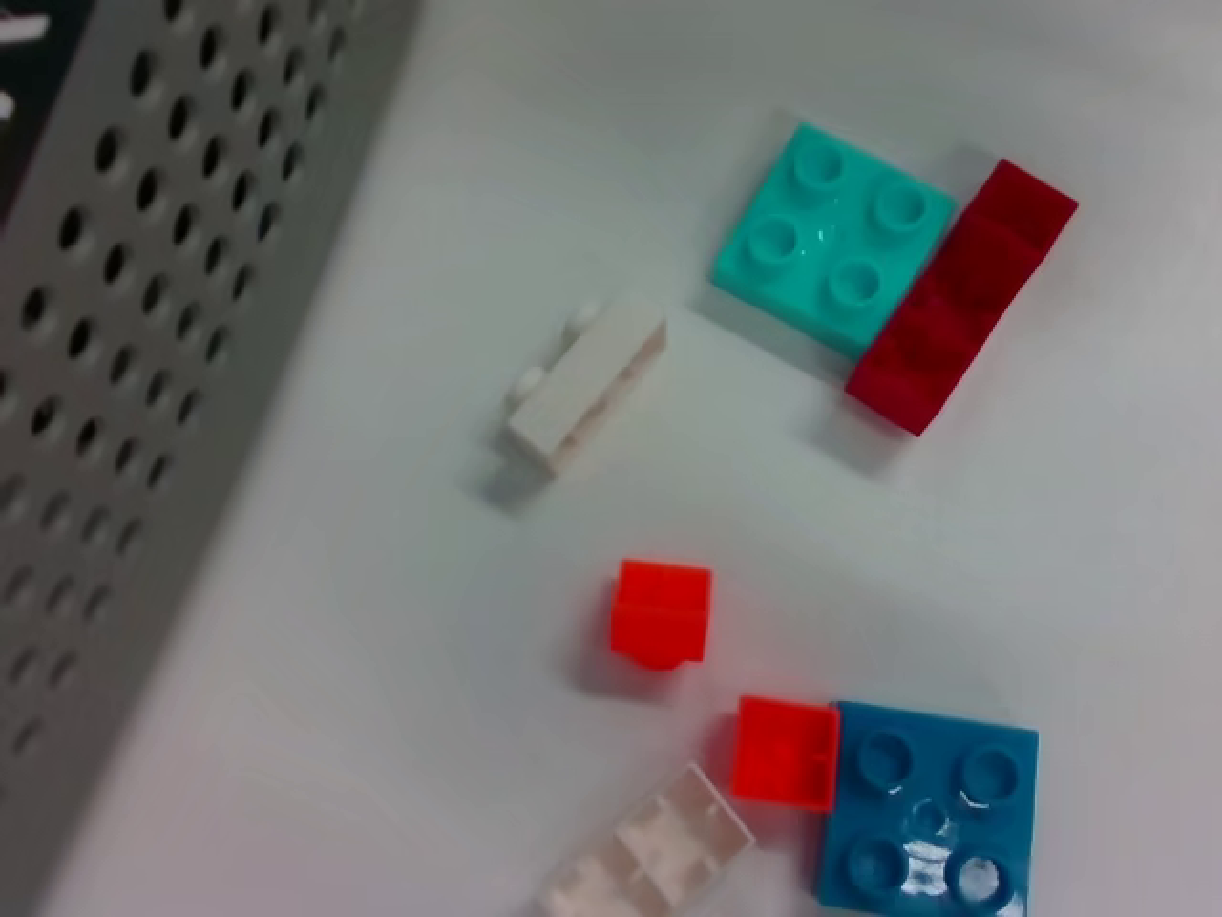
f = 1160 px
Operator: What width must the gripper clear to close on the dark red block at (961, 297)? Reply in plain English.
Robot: About 1.5 cm across.
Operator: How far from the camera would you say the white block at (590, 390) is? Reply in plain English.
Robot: 19.4 cm.
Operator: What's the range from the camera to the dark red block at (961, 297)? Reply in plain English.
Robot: About 19.9 cm from the camera.
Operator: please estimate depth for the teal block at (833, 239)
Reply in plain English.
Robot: About 20.1 cm.
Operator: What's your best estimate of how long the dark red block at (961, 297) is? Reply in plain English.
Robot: Best guess, 4.9 cm.
